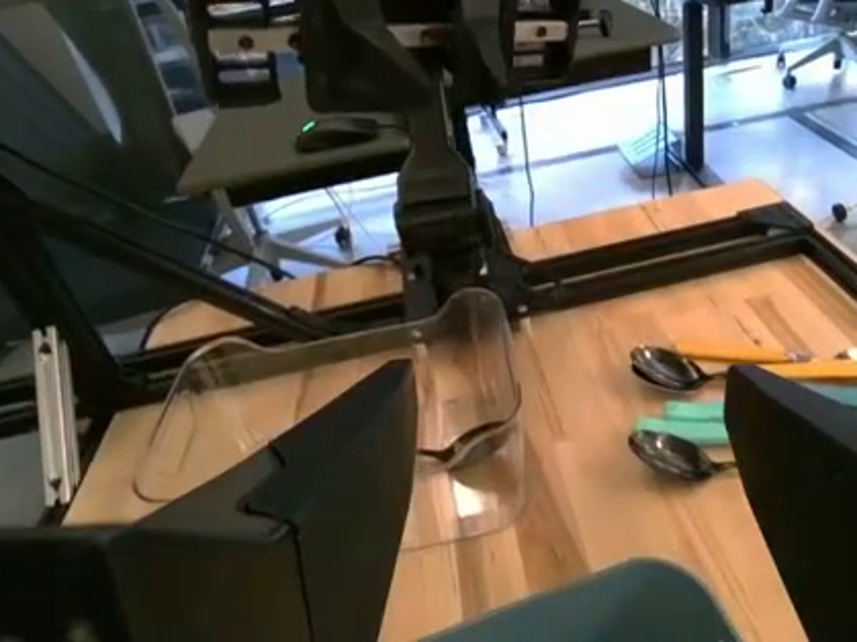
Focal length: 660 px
* **the teal handle seen at (706, 434) left or right of hand:** right
* **gripper line to the teal bin seen at (639, 602), vertical (wrist cam) (inches; count down as positive):** 9.2
* **the teal bin seen at (639, 602) along-axis offset from fingertips (inches):** 6.9
* **side shift to align with the teal bin seen at (639, 602) (inches; positive means right):** 2.0
* **the teal handle seen at (706, 434) depth from viewpoint (inches):** 20.1
